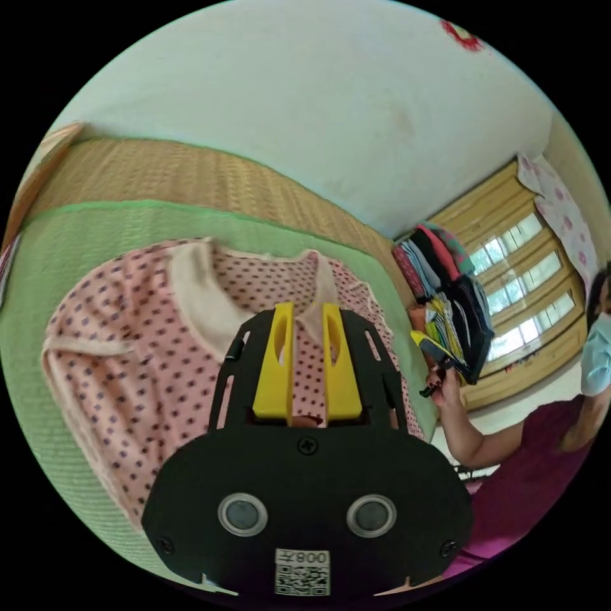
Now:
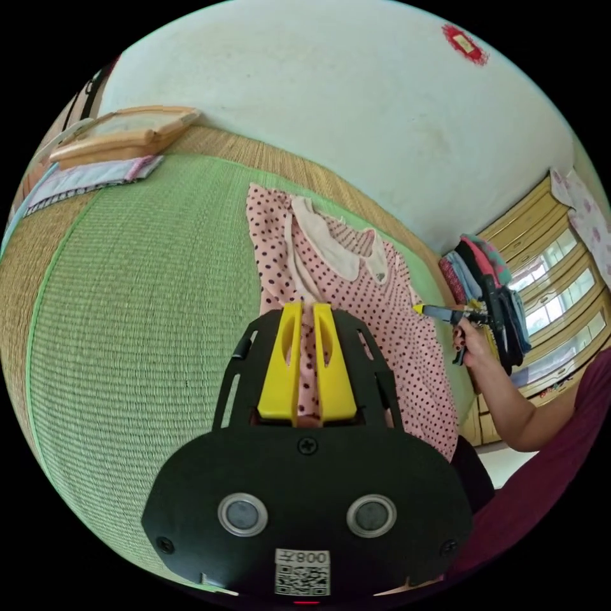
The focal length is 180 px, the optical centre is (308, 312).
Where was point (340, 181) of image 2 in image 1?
[271, 175]
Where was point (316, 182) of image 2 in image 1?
[232, 189]
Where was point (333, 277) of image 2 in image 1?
hidden
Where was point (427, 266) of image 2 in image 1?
[382, 266]
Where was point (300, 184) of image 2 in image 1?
[201, 203]
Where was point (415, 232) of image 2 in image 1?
[366, 221]
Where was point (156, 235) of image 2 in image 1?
out of view
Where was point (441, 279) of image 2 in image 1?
[397, 273]
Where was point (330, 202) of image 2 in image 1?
[251, 220]
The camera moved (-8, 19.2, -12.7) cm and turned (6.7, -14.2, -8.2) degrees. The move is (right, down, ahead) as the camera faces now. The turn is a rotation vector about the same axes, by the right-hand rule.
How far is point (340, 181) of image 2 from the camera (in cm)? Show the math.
In image 1: (271, 175)
Lens distortion: too large to triangulate
Depth by eye ≈ 69.4 cm
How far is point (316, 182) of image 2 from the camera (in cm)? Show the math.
In image 1: (232, 189)
Lens distortion: too large to triangulate
Depth by eye ≈ 55.2 cm
